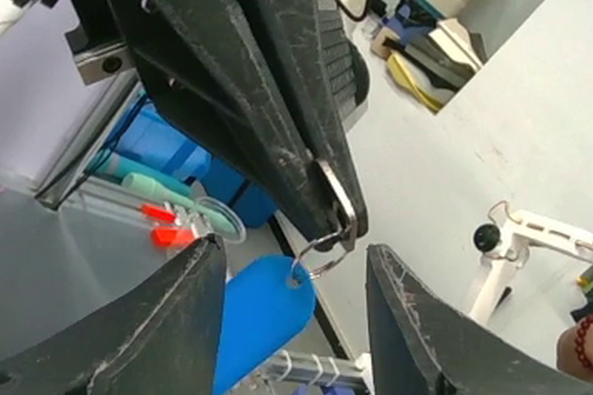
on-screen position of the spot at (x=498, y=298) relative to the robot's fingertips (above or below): below
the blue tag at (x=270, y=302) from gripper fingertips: 13 millimetres
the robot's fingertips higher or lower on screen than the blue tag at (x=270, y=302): higher
